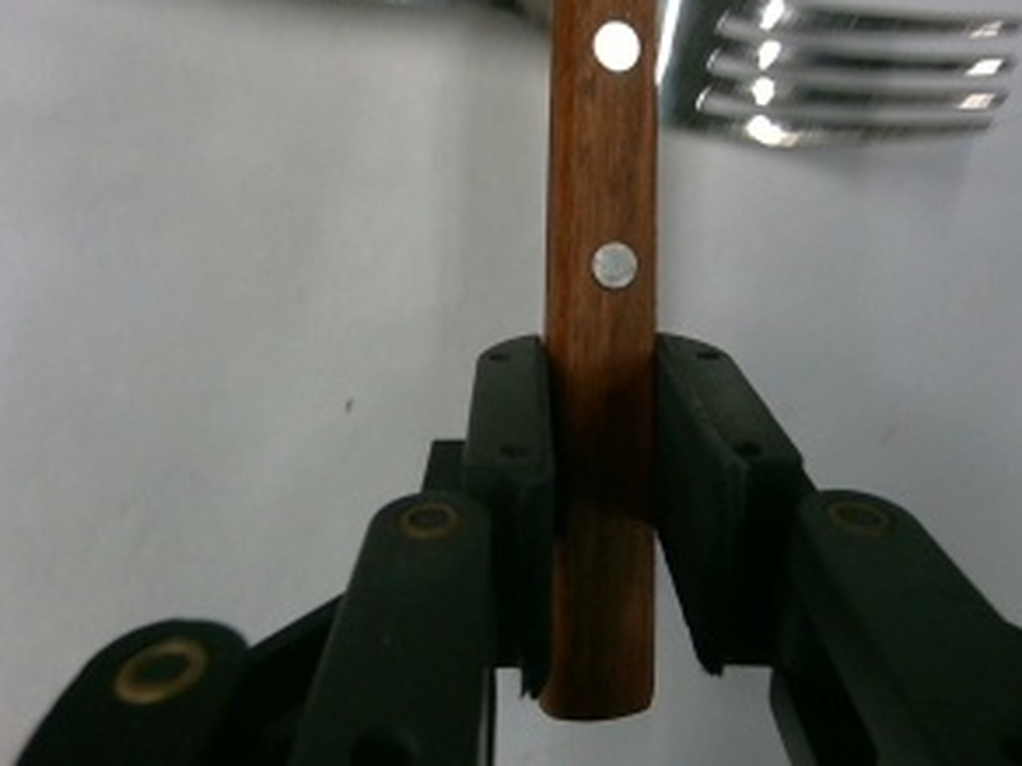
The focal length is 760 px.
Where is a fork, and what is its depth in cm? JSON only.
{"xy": [785, 71], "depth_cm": 12.3}
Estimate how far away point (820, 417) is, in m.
0.126
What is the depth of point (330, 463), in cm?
12.8
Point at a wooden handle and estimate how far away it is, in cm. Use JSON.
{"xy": [600, 211], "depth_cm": 8.4}
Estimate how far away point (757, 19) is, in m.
0.121
